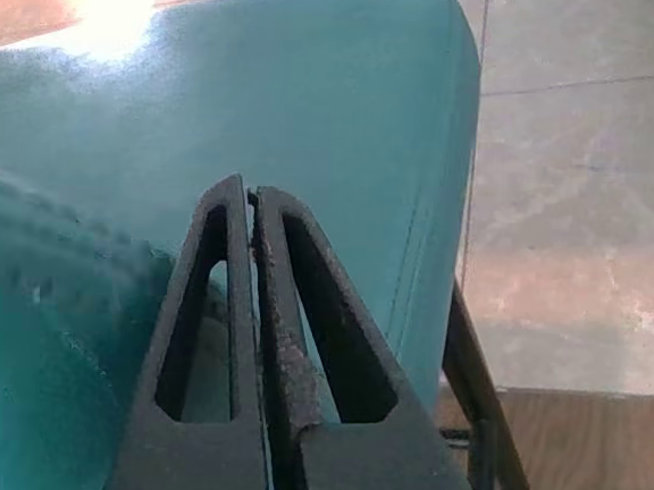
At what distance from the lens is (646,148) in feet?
3.735

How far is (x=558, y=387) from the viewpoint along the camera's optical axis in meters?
0.894

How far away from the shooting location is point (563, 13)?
144.6cm

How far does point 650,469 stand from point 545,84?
69.9cm

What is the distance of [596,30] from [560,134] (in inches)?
11.67

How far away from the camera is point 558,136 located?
3.924 ft

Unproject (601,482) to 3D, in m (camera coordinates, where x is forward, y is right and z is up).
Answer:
(0.808, 0.276, -0.244)

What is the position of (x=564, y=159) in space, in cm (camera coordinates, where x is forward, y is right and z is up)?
(115.7, 34.6, 12.7)

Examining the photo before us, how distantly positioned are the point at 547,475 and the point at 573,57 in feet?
2.573

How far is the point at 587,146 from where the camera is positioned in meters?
1.165

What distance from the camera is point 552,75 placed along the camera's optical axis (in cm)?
130.9

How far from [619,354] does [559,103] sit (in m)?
0.498

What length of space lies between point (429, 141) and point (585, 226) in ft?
2.629

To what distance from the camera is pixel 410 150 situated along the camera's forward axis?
1.026 ft

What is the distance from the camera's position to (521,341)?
0.946 meters

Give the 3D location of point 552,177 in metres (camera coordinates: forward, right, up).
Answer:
(1.136, 0.323, 0.099)

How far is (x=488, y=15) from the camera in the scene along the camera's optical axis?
149.7cm
